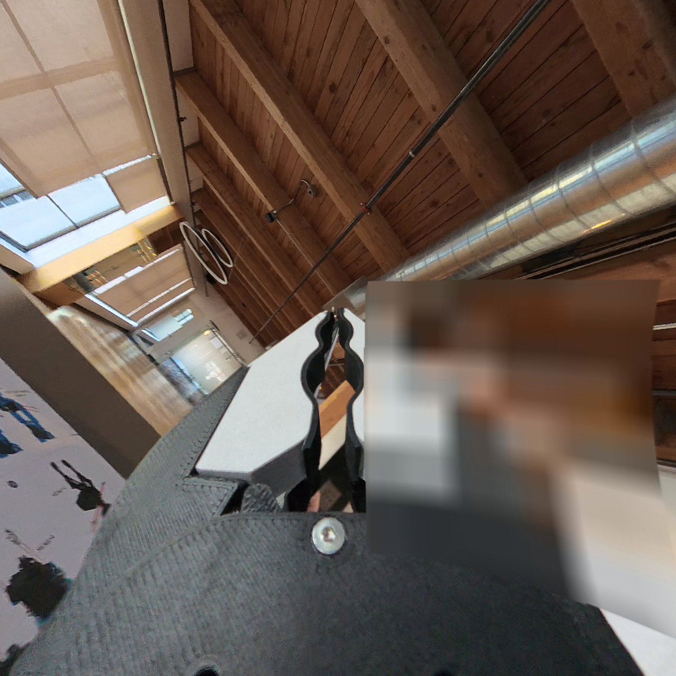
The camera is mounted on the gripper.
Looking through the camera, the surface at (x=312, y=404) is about 0.3 ft away.
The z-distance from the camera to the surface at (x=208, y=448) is 0.2 ft.
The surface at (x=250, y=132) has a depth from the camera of 11.8 ft.
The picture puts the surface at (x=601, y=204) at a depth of 3.6 ft.
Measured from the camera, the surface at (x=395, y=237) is 9.5 ft away.
